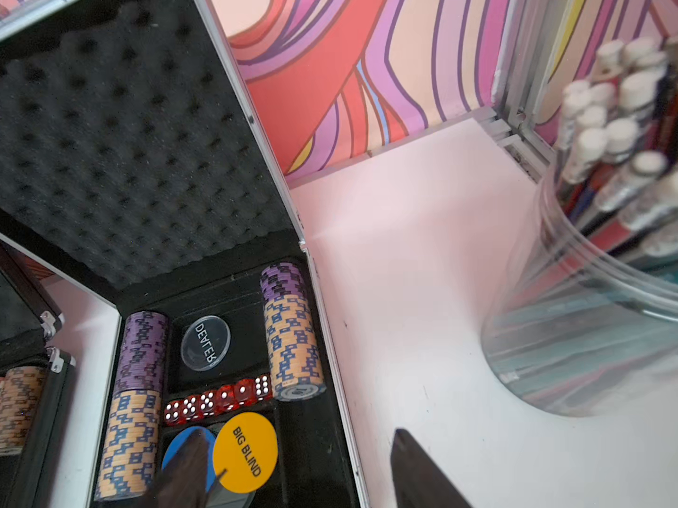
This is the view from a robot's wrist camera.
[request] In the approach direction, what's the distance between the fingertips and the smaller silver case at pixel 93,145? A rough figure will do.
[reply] About 17 centimetres, forward only.
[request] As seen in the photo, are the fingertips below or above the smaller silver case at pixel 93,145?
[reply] The fingertips appear below the smaller silver case at pixel 93,145 in the photo.
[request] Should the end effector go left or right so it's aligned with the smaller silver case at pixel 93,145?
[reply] Left, that's it.
